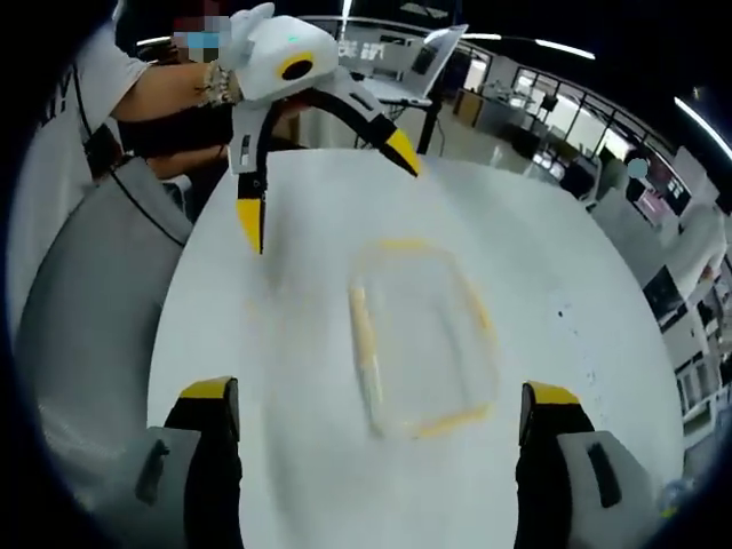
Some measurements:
Which is nearer to the camera, would you say: the spot at pixel (x=344, y=154) or the spot at pixel (x=236, y=182)?
Answer:
Comparing the spot at pixel (x=344, y=154) with the spot at pixel (x=236, y=182), the nearer to the camera is the spot at pixel (x=236, y=182).
I want to know how far the spot at pixel (x=360, y=390) is from the camera. Answer in inches.
Answer:
The spot at pixel (x=360, y=390) sits 8.6 inches from the camera.
Report the point-to-point distance between the spot at pixel (x=236, y=182) and the spot at pixel (x=212, y=320). Answer in inches.
Answer:
distance from the spot at pixel (x=236, y=182) to the spot at pixel (x=212, y=320) is roughly 12.5 inches
Between the spot at pixel (x=275, y=451) and the spot at pixel (x=212, y=320), how much farther out is the latter? Answer in inches.
Answer:
The extra depth of the spot at pixel (x=212, y=320) over the spot at pixel (x=275, y=451) is 2.7 inches.
Please report the distance between the lens and the spot at pixel (x=174, y=294). Answer in inches.
Answer:
Seen from the camera, the spot at pixel (x=174, y=294) lies at a depth of 9.6 inches.
The spot at pixel (x=440, y=325) from the spot at pixel (x=344, y=154), distance? Answer in inches.
Answer:
The Euclidean distance from the spot at pixel (x=440, y=325) to the spot at pixel (x=344, y=154) measures 17.9 inches.
Estimate how far from the lens the spot at pixel (x=440, y=325) is. Answer in inches.
Answer:
Along the camera's viewing axis, the spot at pixel (x=440, y=325) is 10.9 inches out.
How far would I have to move to get from the spot at pixel (x=174, y=294) to the spot at pixel (x=275, y=451) in a straight line? Answer in inches.
Answer:
Between the spot at pixel (x=174, y=294) and the spot at pixel (x=275, y=451), the distance is 9.4 inches.
